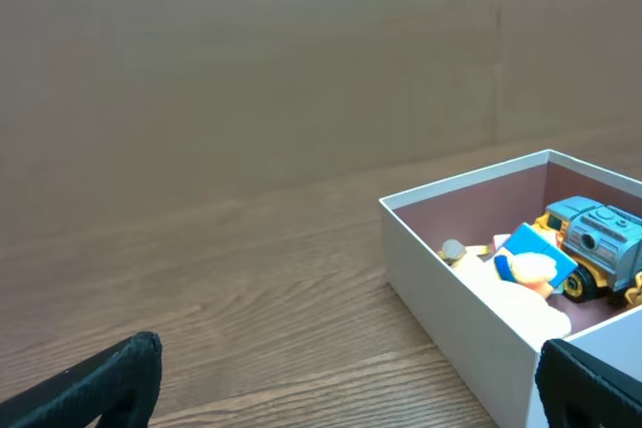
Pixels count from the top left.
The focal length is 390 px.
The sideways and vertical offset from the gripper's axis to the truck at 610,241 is 7.5 in to the right and 2.8 in down.
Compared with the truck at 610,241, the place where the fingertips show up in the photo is lower.
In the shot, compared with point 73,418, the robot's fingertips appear higher.
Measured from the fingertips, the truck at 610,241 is 10.6 in away.
